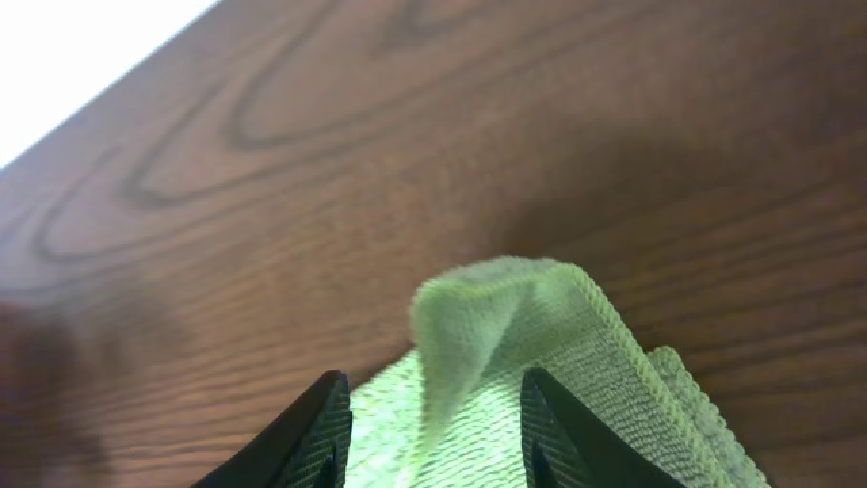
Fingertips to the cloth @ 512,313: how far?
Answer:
48 millimetres
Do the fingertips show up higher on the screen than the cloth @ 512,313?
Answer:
no
